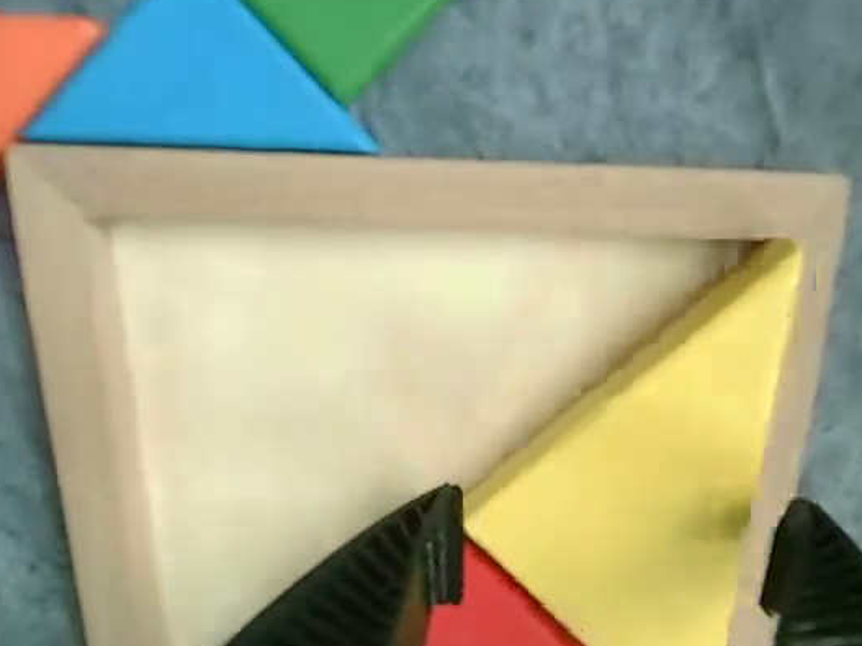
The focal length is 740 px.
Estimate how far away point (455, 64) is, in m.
0.110
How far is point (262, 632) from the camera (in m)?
0.088
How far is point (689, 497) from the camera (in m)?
0.125
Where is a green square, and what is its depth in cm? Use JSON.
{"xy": [347, 17], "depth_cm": 9.9}
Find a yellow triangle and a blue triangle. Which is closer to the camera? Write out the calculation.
Yellow triangle: at (666, 470), depth ≈ 12.3 cm
Blue triangle: at (200, 76), depth ≈ 9.9 cm
Comparison: 9.9 < 12.3
Closer: blue triangle
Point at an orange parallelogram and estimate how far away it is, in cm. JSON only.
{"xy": [20, 61], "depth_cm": 9.6}
